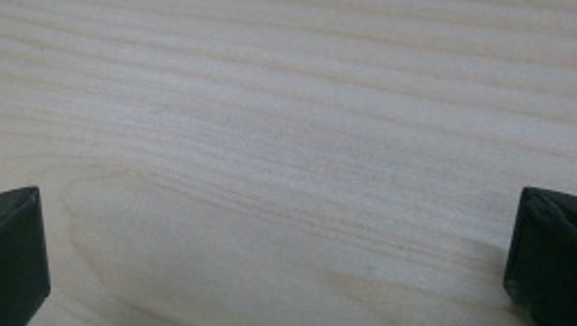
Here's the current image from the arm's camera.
Looking at this photo, is pixel [120, 5] farther from the camera than pixel [113, 316]?
a: Yes b: No
a
What depth does the camera see pixel [93, 183] at?
a: 23.8 cm b: 12.2 cm
b
Please tell me the depth of pixel [355, 219] as seen from the camera.
a: 11.3 cm b: 19.7 cm c: 6.4 cm
a
the depth at pixel [454, 243]?
a: 10.9 cm b: 5.5 cm c: 42.6 cm d: 21.5 cm
a
Next, the distance between pixel [93, 183] and pixel [355, 219].
a: 4.8 cm b: 6.8 cm
b
Pixel [459, 274] is how far from the camera?
a: 6.4 cm b: 3.9 cm c: 10.6 cm
c
how about pixel [445, 122], is it farther than 30 cm from the camera
a: No b: Yes
a
Q: distance between pixel [459, 274] and pixel [120, 5]?
a: 12.5 cm b: 6.3 cm c: 8.9 cm d: 4.5 cm
a
